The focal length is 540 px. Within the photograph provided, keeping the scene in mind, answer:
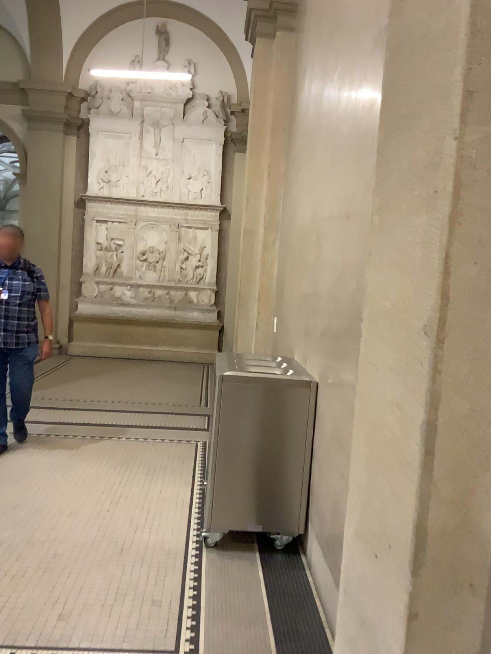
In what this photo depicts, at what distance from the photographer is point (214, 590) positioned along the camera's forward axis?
267cm

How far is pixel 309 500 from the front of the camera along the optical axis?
295 cm

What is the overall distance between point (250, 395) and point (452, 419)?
196cm

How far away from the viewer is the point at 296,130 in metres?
4.43

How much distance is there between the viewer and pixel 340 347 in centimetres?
260

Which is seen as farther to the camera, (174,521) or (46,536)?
(174,521)

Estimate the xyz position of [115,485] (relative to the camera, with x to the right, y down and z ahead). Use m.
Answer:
(-0.94, 1.14, 3.87)

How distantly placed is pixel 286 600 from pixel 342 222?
1878 mm

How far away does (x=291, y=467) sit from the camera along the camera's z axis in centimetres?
308

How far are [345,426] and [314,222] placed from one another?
1.61 meters

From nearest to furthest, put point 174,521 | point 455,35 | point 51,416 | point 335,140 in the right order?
point 455,35, point 335,140, point 174,521, point 51,416

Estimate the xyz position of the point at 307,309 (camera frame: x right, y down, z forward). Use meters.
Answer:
(0.42, -0.11, 3.81)

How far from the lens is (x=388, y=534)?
4.24 ft

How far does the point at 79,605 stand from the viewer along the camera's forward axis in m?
2.46

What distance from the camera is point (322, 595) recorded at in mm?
2152

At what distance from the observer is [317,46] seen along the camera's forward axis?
11.9 feet

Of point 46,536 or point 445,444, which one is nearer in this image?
point 445,444

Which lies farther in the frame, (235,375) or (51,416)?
(51,416)

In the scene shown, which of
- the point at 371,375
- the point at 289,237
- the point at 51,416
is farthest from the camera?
the point at 51,416

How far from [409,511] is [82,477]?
10.7 ft

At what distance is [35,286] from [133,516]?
214 cm

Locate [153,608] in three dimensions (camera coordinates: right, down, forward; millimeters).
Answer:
(-426, 1296, 2486)

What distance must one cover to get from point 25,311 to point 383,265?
3.64 meters
